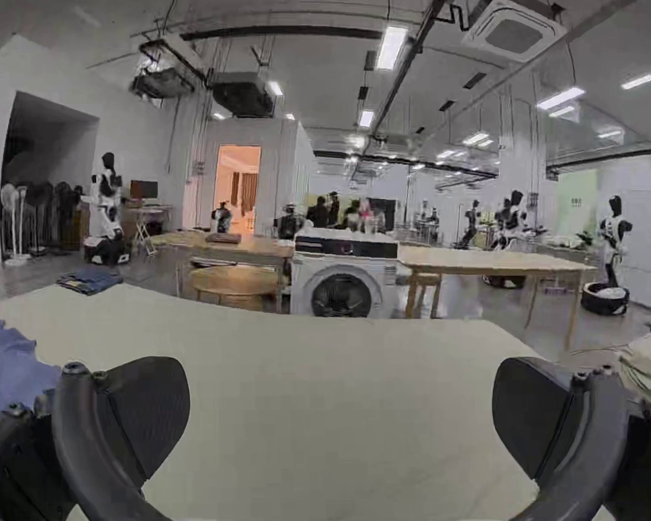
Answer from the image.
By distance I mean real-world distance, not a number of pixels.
From point x=374, y=274 to point x=495, y=41 it is 3.23 meters.
As the crow flies, point x=491, y=295 to point x=339, y=177 is 5.66 meters.
Measured from the camera, the farther of point x=495, y=41 and point x=491, y=295 is point x=491, y=295.
Point x=307, y=116 lies at a distance from point x=133, y=238 of about 6.27 meters.
